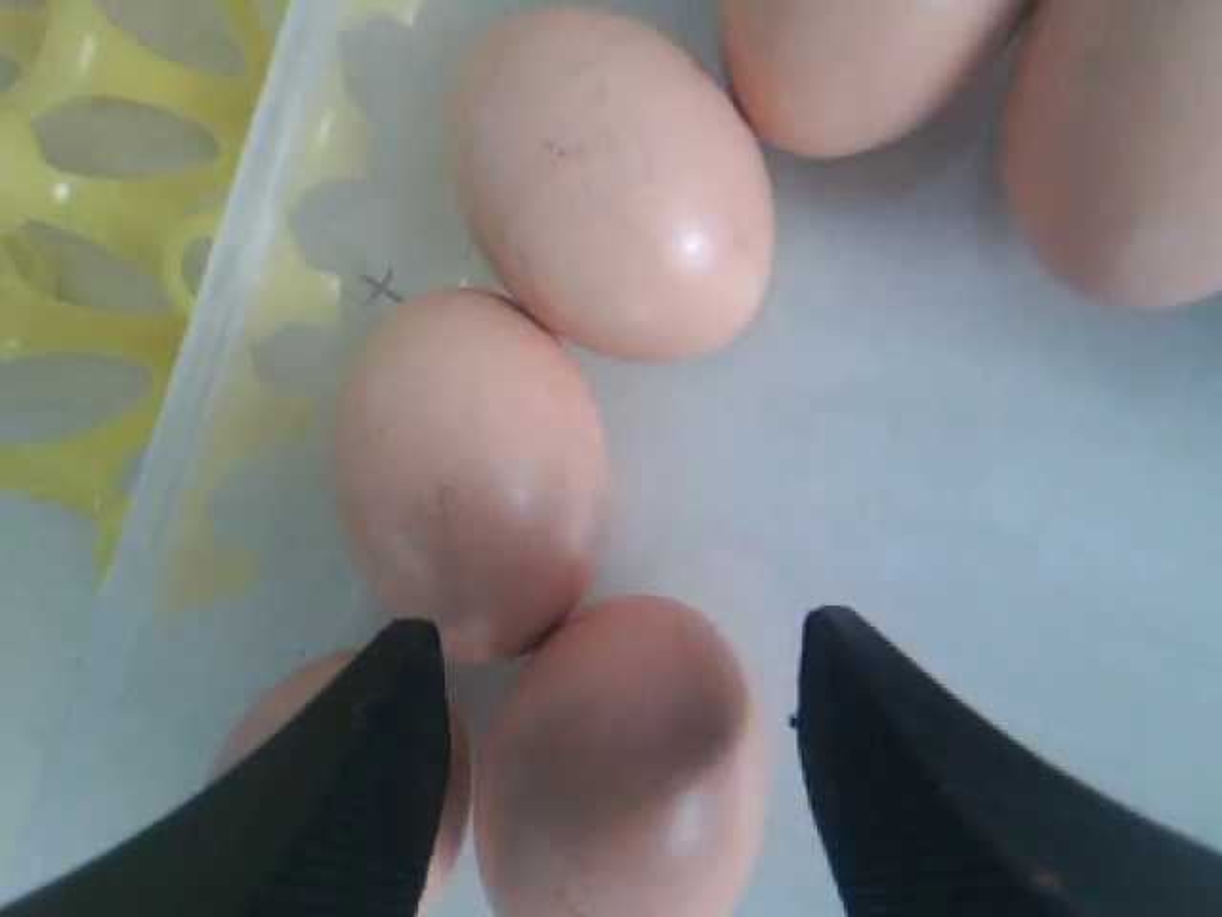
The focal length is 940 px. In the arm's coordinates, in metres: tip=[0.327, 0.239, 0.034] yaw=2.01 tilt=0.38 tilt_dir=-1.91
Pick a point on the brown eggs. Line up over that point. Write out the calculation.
Brown eggs: at (619, 765)
Where the gripper would land: (644, 649)
Offset right in the picture ≈ -0.001 m
Offset up in the picture ≈ -0.013 m
Picture right, in the arm's axes = (cos(yaw), sin(yaw)) = (cos(2.01), sin(2.01)) = (-0.425, 0.905)
Picture up, in the arm's axes = (-sin(yaw), cos(yaw)) = (-0.905, -0.425)
Move = offset right × picture right + offset up × picture up = -0.001 × (-0.425, 0.905) + (-0.013) × (-0.905, -0.425) = (0.012, 0.005) m
New position = tip + move = (0.327, 0.239) + (0.012, 0.005) = (0.339, 0.244) m
Distance to move = √(0.012² + 0.005²) = 0.013 m
Lined up before the move (within 0.02 m)? 0.013 < 0.02, so yes
